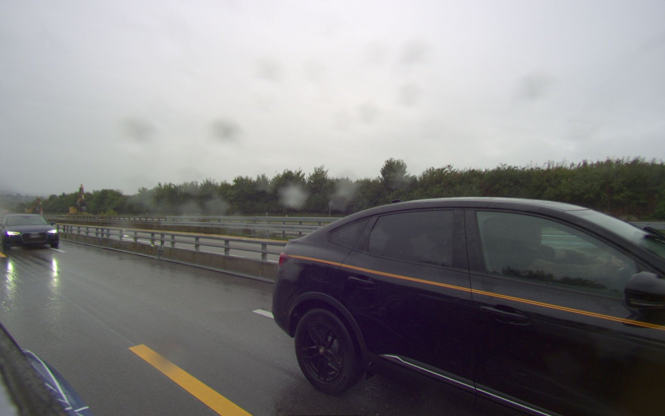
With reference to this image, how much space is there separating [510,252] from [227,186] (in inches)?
2742

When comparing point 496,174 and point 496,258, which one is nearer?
point 496,258

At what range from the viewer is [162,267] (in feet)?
35.3

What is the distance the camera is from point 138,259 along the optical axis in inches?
451

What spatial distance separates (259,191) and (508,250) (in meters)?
59.5

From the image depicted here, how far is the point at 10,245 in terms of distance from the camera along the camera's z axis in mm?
14394

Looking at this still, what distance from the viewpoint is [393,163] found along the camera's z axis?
4596 cm

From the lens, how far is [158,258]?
10.9 metres

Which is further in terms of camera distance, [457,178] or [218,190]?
[218,190]

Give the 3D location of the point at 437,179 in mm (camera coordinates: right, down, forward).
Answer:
(12889, -3109, 40404)

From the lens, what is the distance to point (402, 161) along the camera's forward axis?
149 feet

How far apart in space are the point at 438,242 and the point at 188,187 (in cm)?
7996

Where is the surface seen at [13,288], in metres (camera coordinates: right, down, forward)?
(-6.36, 1.61, 7.00)

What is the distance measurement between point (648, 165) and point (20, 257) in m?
42.0

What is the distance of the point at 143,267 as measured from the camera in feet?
37.8

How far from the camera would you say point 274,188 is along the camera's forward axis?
58102 millimetres

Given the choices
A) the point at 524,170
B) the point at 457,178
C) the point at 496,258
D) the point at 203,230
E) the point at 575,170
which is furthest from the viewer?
the point at 457,178

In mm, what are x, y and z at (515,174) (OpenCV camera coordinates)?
(19036, -3212, 35029)

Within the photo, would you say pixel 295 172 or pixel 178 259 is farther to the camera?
pixel 295 172

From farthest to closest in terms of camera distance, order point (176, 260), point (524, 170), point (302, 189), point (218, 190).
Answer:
point (218, 190) → point (302, 189) → point (524, 170) → point (176, 260)

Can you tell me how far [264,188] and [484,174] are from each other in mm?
36634

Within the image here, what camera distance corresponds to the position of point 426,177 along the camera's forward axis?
41.9m

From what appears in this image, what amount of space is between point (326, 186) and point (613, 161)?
110 ft
